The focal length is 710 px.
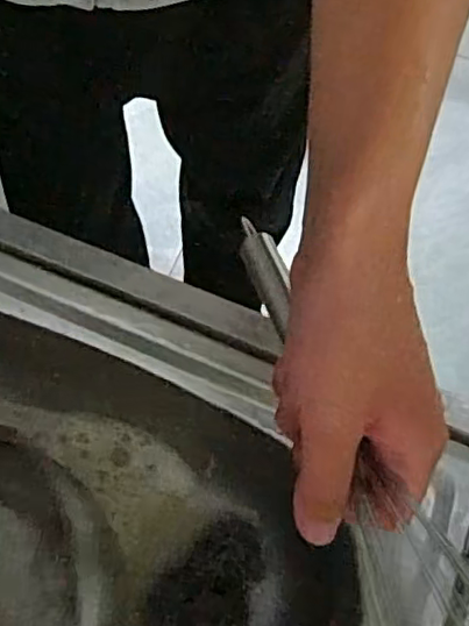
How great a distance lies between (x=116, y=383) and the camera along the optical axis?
59.3 centimetres

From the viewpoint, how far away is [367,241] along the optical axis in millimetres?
279

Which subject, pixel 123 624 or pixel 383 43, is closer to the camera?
pixel 383 43

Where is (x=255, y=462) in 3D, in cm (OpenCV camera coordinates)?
(1.6, 11.8, 56.8)

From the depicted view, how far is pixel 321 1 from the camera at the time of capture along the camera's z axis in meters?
0.324

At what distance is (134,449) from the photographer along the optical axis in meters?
0.574

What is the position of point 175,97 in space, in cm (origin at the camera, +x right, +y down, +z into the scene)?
(-6.2, -22.5, 73.3)

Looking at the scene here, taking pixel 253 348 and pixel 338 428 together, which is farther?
pixel 253 348

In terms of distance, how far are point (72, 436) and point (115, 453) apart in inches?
1.48

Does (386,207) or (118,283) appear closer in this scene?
(386,207)

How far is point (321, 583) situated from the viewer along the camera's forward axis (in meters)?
0.521

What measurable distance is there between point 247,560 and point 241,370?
16.1 cm

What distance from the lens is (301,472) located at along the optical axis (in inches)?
11.49

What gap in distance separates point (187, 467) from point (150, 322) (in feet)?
0.487

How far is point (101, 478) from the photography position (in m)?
0.562

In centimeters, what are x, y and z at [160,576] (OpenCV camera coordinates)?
(-5.6, 19.5, 53.1)

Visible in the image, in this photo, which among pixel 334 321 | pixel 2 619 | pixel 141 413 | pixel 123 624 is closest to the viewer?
pixel 334 321

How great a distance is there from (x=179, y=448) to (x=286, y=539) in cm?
10.8

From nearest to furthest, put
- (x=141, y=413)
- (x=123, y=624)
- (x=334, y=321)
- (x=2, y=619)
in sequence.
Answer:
(x=334, y=321) < (x=2, y=619) < (x=123, y=624) < (x=141, y=413)

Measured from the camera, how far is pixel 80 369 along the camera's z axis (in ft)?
1.965

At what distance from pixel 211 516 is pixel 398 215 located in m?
0.339

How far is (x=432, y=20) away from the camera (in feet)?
0.973

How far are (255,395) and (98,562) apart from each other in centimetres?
19.0
